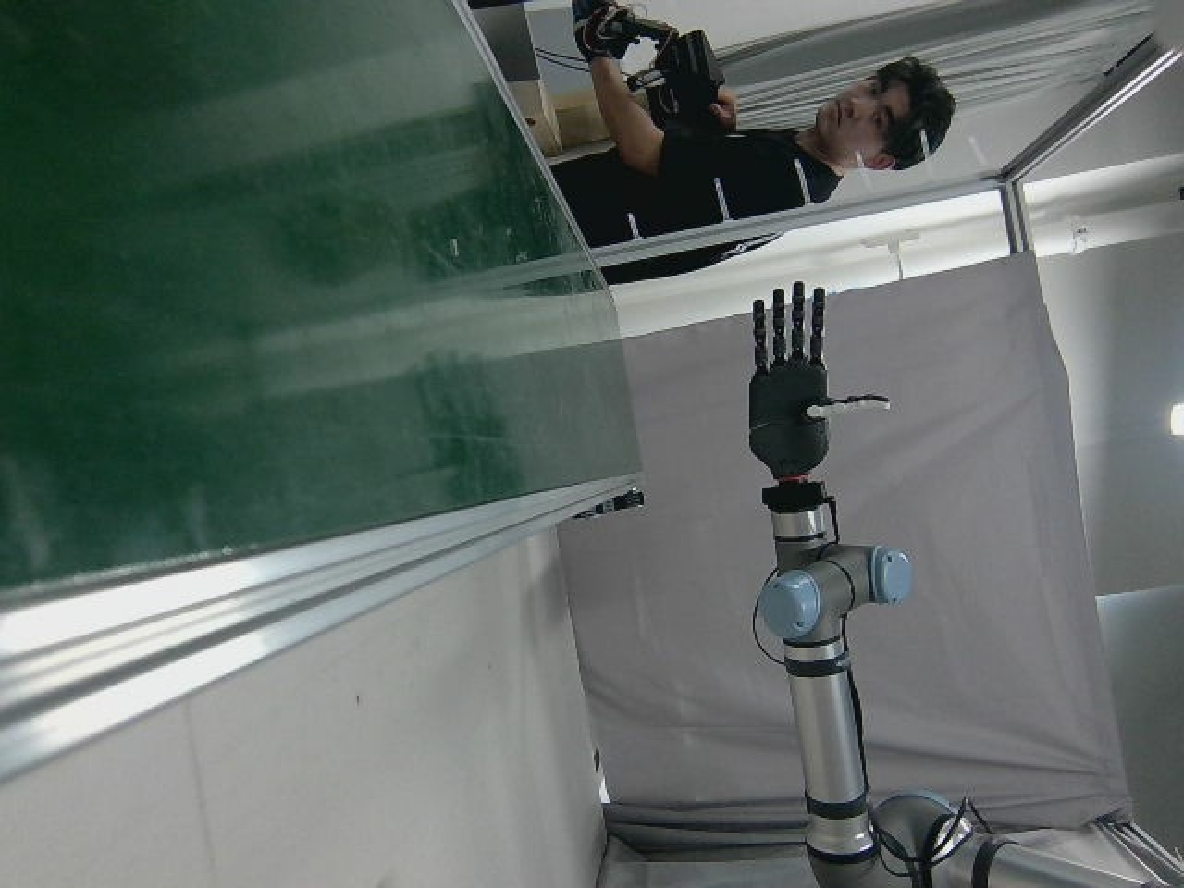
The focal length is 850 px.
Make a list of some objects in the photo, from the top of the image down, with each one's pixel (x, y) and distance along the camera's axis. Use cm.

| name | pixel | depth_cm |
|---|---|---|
| black glove | [790, 443] | 117.1 |
| gray curtain | [988, 685] | 152.7 |

